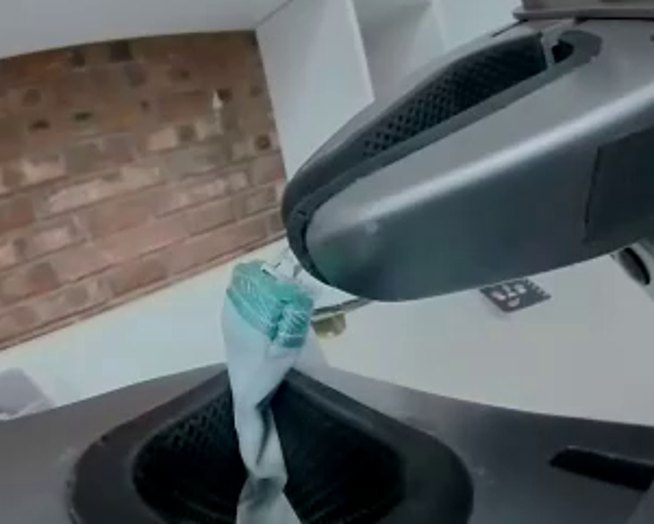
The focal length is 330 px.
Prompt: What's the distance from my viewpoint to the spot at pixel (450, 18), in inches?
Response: I'd estimate 22.7 in.

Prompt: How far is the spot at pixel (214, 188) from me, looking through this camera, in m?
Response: Roughly 0.614 m.

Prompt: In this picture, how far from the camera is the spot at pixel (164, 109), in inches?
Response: Somewhere near 19.9 in.

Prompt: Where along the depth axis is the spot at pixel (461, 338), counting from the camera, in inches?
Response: Its depth is about 17.4 in.

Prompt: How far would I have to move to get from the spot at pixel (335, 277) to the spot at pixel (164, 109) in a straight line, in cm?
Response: Straight line: 59.5 cm.

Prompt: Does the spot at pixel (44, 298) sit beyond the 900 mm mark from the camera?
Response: No

